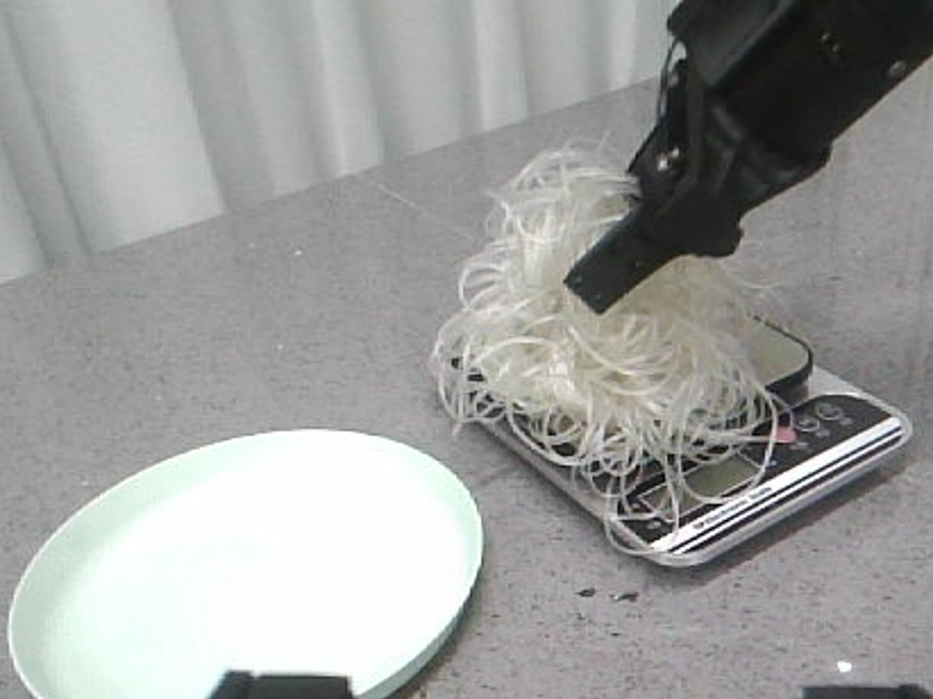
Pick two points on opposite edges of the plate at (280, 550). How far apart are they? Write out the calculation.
Actual size ≈ 18.1 cm
Edge pixels: (11, 629), (481, 538)
Size in pixels = √((481 - 11)² + (629 - 538)²) = 479 px
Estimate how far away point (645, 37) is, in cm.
95.4
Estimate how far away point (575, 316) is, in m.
0.46
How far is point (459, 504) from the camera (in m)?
0.47
